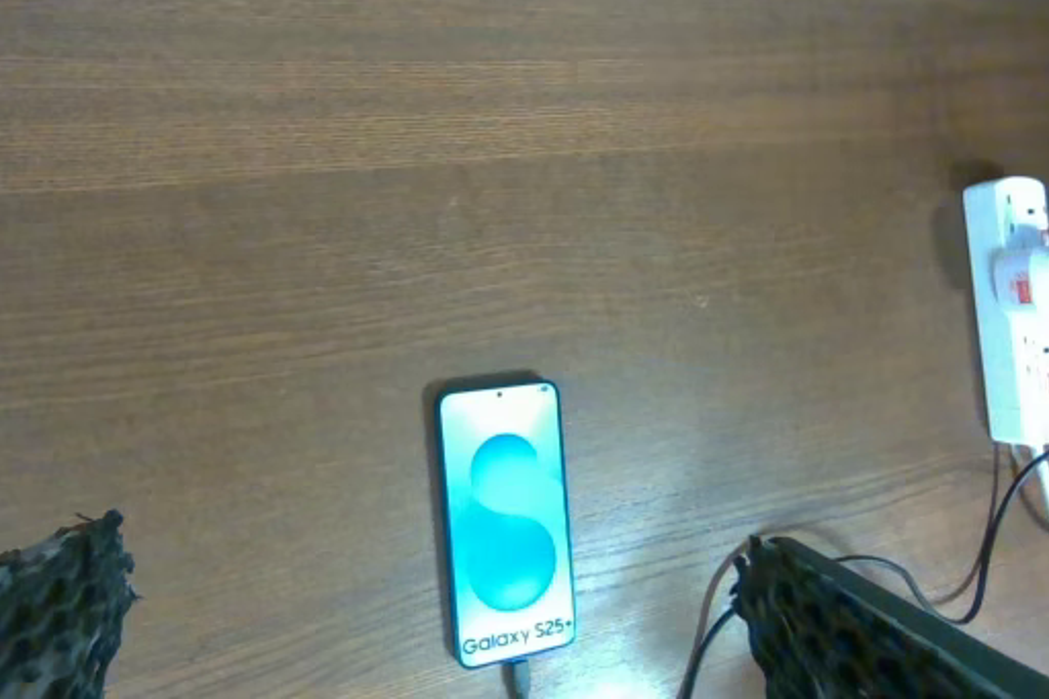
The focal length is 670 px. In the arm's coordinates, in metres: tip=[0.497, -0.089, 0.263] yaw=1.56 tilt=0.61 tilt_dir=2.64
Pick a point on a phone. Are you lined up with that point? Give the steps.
Phone: pixel (498, 423)
Spot straight below the gripper: (282, 432)
Gap right in the picture: about 0.119 m
Gap up in the picture: about 0.003 m
Picture right, in the arm's axes = (cos(yaw), sin(yaw)) = (cos(1.56), sin(1.56)) = (0.011, 1.000)
Picture up, in the arm's axes = (-sin(yaw), cos(yaw)) = (-1.000, 0.011)
Move = gap right * picture right + gap up * picture up = 0.119 * (0.011, 1.000) + 0.003 * (-1.000, 0.011) = (-0.002, 0.119) m
New position = tip + move = (0.497, -0.089) + (-0.002, 0.119) = (0.495, 0.030) m
Distance to move = sqrt((-0.002)^2 + 0.119^2) = 0.119 m
Lined up (within 0.02 m)? 0.119 >= 0.02, so no
